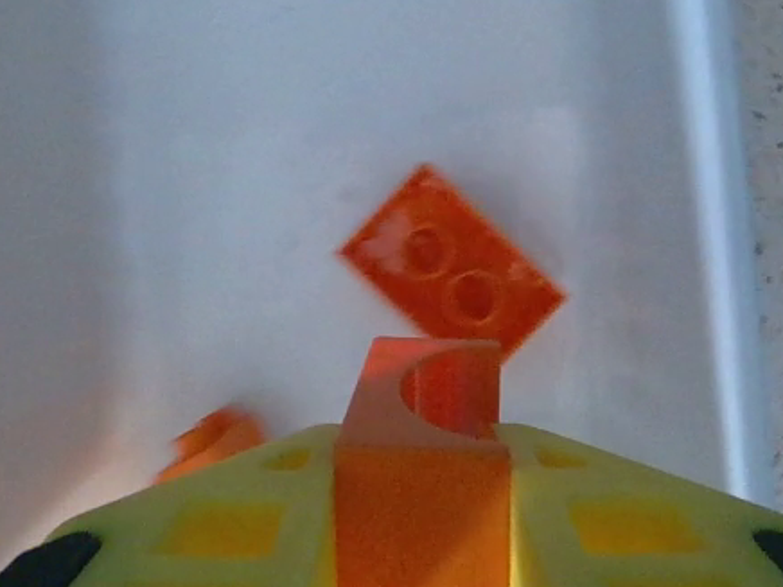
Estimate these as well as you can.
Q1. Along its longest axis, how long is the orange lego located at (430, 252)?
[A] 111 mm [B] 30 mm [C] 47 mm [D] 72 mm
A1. C

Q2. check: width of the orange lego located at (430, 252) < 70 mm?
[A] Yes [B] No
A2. A

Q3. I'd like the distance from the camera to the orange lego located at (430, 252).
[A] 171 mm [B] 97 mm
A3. A

